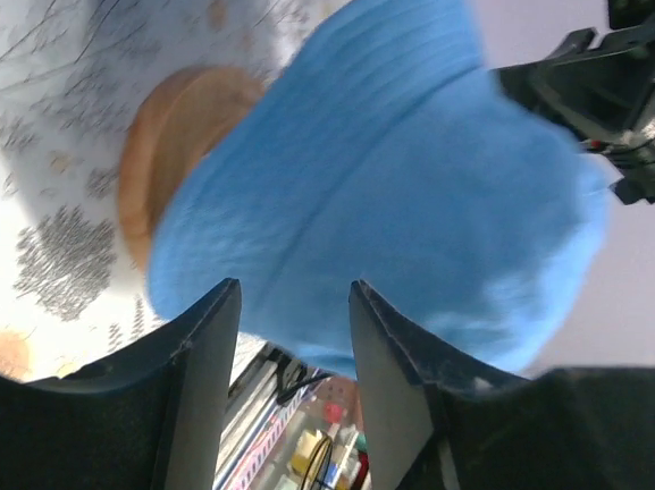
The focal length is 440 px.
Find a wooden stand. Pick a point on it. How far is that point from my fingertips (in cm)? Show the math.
Where the fingertips would meet: at (292, 285), depth ≈ 14.9 cm
Wooden stand: at (166, 155), depth ≈ 24.5 cm
Ahead = object depth − fingertip depth = 24.5 − 14.9 = 9.6 cm
Right of the fingertips ≈ -7.3 cm
Down from the fingertips ≈ -6.0 cm
Distance = √(ahead² + right² + down²) = √(9.6² + (-7.3)² + (-6.0)²) = 13.5 cm
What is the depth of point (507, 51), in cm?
61.6
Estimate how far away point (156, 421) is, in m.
0.067
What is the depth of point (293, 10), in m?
0.370
